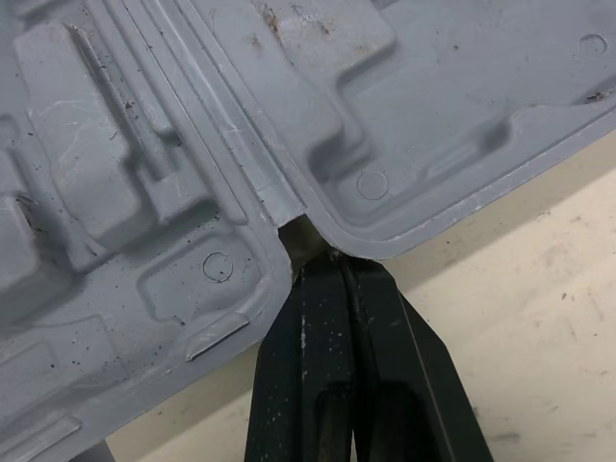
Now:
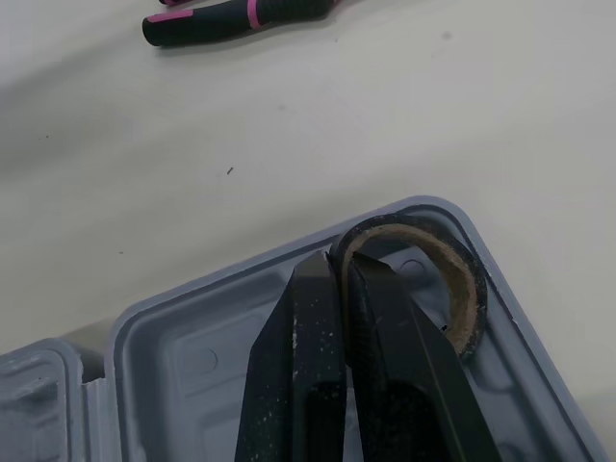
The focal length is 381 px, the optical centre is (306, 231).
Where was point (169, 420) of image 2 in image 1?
out of view
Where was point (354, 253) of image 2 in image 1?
on the gripper
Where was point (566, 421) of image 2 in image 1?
out of view
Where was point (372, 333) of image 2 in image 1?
on the gripper
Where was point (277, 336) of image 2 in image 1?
on the gripper
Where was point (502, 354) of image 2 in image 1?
out of view
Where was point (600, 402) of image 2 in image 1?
out of view
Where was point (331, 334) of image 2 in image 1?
on the gripper
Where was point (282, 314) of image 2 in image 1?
on the gripper
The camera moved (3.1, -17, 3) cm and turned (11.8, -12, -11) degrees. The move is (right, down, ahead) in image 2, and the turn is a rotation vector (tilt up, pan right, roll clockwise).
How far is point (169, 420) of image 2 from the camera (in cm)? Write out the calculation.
In image 1: out of view, so can't triangulate
Depth by eye ≈ 12.8 cm
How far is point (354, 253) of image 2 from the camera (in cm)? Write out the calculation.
In image 1: it moves with the camera, so can't triangulate
Depth by eye ≈ 9.3 cm
